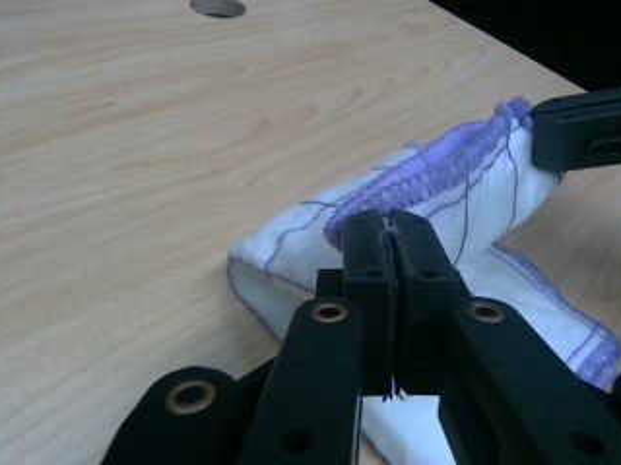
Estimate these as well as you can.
| pixel (383,202) camera distance | 126 mm |
| depth reading for pixel (447,82) | 362 mm |
| line length pixel (383,202) to pixel (365,119) | 195 mm |
| farther item, pixel (63,247) vs pixel (313,361) | pixel (63,247) |
| camera-to-pixel (365,119) distance | 305 mm |
